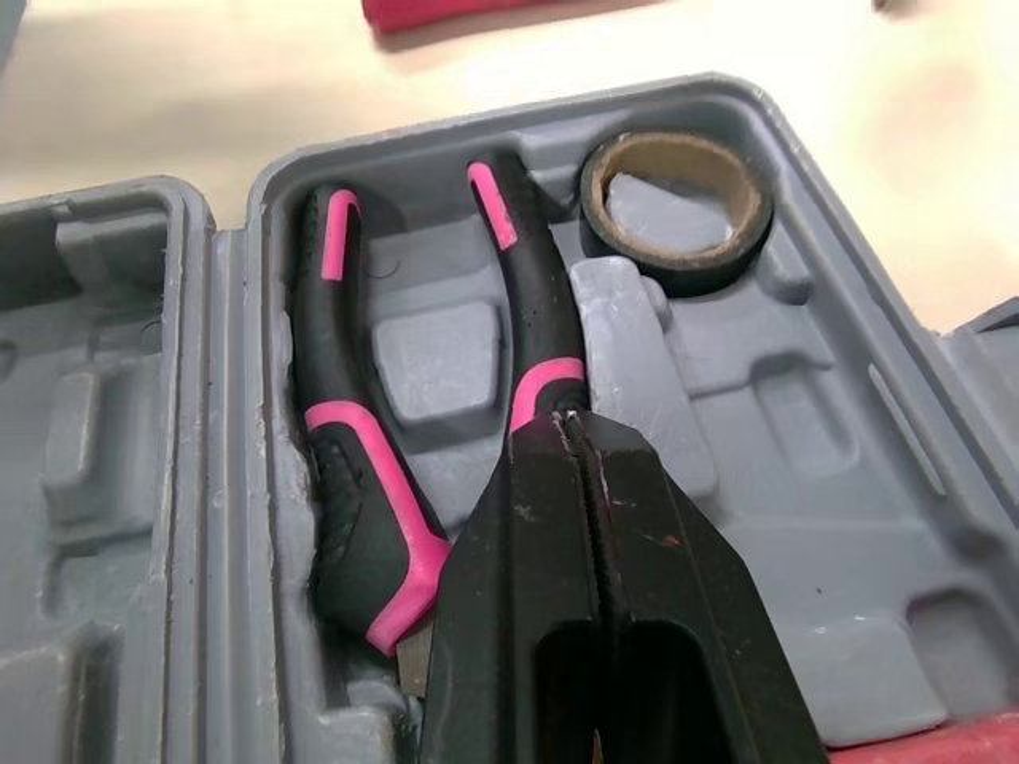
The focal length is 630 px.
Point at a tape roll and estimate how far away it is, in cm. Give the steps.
Location: (685, 158)
Edge pixels: (585, 164), (756, 251)
Size in the image = sqrt((756 - 585)**2 + (251 - 164)**2) = 192 px
Physical size ~ 4.3 cm
Depth = focal length * physical size / size in the image = 630 * 4.3 / 192 = 14.1 cm
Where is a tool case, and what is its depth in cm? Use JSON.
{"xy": [844, 438], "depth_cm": 10.9}
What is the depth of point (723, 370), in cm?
11.9
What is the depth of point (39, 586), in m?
0.104
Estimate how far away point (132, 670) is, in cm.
9.1
